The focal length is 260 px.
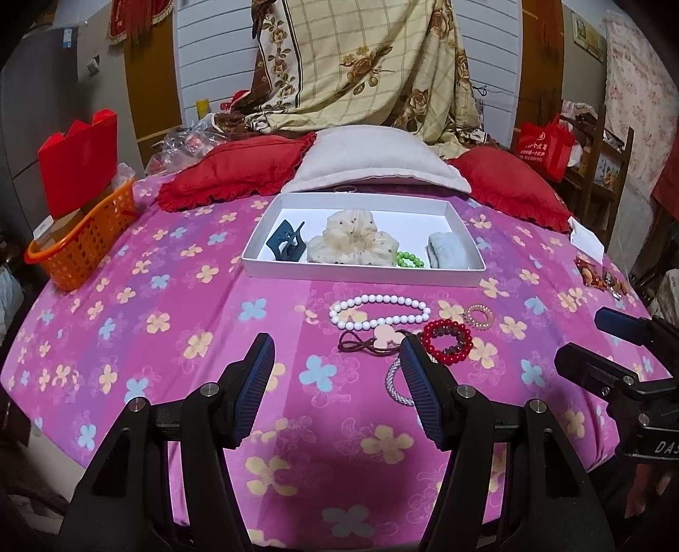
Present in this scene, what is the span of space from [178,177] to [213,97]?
2.369 ft

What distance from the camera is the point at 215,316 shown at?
0.306 m

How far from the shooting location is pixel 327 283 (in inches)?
13.83

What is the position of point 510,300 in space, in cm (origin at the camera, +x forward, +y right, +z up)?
(32.0, 25.4, -3.3)

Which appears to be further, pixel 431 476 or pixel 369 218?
pixel 369 218

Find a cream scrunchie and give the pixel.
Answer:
(352, 244)

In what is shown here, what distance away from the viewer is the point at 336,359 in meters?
0.266

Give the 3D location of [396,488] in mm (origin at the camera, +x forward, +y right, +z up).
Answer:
(165, 51, -178)

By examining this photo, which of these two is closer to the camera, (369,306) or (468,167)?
(369,306)

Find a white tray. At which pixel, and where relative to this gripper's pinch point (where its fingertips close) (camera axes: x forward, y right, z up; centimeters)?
(361, 274), offset (20.6, 3.3, 3.9)

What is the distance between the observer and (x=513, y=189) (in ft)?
1.676

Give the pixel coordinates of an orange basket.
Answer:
(85, 246)

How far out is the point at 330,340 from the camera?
285 mm

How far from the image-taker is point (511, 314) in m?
0.301

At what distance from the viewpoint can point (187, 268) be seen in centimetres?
37.8

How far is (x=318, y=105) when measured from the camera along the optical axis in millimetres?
891

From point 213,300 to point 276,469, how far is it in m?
0.232

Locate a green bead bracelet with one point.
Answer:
[410,259]

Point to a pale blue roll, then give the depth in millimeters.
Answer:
(450, 251), 342 millimeters

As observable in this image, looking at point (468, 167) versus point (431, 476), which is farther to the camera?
point (468, 167)

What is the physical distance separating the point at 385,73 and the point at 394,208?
726 mm

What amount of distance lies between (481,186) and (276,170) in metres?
0.506
